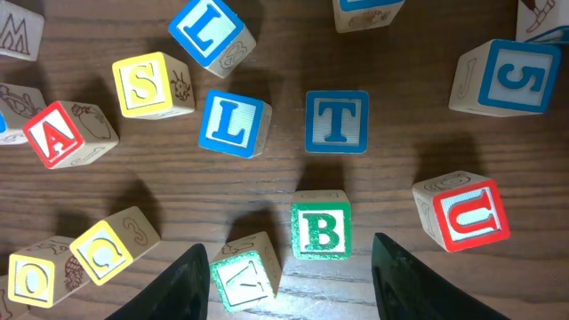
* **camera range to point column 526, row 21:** 0.144 m
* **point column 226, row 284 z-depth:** 0.154 m
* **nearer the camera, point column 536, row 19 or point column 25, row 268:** point column 536, row 19
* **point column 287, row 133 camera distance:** 0.174 m
